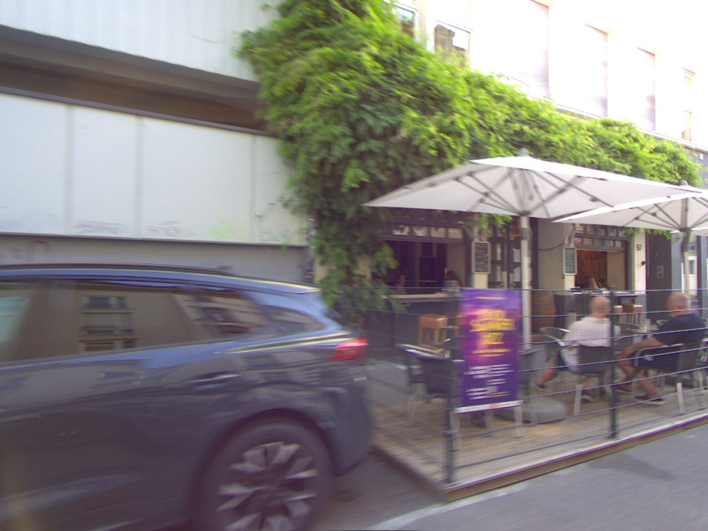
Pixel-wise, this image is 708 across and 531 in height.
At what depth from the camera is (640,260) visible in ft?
36.8

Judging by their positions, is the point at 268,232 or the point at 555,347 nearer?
the point at 555,347

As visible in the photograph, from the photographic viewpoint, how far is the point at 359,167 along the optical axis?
6.24 metres

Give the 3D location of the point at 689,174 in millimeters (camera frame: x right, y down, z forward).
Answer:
(8182, -2142, 10177)

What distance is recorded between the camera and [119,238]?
19.6ft

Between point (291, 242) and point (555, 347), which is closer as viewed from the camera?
point (555, 347)

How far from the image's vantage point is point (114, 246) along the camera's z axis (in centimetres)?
594

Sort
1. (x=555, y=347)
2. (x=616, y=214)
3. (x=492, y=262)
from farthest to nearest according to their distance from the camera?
1. (x=492, y=262)
2. (x=616, y=214)
3. (x=555, y=347)

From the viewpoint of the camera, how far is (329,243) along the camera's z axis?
7.11m

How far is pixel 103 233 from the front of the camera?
578cm

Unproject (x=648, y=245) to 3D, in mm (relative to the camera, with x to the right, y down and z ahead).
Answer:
(8627, -563, 12307)

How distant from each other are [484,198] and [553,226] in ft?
18.7

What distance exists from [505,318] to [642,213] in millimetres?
5003

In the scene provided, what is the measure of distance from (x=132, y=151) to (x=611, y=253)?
11483 millimetres

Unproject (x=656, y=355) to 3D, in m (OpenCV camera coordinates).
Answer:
(3.33, 0.95, 4.60)

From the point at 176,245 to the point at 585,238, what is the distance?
11141mm

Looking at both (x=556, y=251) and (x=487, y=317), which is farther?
(x=556, y=251)

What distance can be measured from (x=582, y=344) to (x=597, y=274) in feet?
29.5

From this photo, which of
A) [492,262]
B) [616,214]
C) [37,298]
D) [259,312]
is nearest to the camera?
[37,298]

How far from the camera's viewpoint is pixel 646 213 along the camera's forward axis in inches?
262

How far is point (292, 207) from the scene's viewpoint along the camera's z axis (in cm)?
687

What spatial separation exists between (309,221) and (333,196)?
0.57 m

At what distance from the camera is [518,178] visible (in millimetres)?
5024
